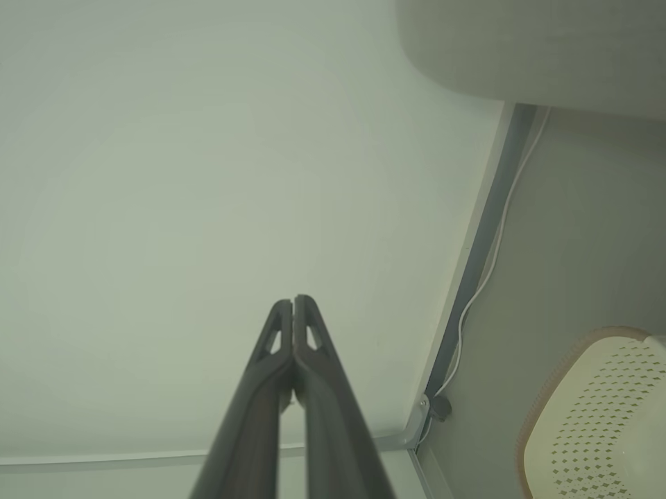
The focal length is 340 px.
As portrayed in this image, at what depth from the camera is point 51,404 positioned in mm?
722

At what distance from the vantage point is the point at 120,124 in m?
0.53

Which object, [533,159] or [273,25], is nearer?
[273,25]

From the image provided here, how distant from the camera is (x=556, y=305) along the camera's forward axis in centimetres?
62.5

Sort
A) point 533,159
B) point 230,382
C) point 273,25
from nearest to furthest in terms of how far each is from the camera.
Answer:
point 273,25
point 533,159
point 230,382

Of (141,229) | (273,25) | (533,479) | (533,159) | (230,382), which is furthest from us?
(230,382)

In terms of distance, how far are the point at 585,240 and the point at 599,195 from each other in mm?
70

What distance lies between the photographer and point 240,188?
624mm

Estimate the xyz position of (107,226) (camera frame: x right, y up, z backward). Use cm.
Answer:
(-41.6, 4.5, -59.0)

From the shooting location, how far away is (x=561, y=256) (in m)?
0.62

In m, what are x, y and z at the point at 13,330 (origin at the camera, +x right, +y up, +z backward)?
(-0.674, -0.169, -0.624)

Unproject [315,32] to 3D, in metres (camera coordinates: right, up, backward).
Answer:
(-0.029, 0.335, -0.549)

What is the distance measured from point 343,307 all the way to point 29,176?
65.4cm

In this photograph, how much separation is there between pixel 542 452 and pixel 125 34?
0.84 meters

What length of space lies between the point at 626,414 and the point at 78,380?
1.02 meters

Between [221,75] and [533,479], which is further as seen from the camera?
[221,75]

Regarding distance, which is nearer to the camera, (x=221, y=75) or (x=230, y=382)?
(x=221, y=75)

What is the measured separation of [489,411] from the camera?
78.1cm

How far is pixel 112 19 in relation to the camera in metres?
0.47

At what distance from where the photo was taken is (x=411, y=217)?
73.5cm

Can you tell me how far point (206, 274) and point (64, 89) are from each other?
0.39 m

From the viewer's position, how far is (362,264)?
75.8 cm

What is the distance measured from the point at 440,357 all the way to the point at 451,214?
40.1cm
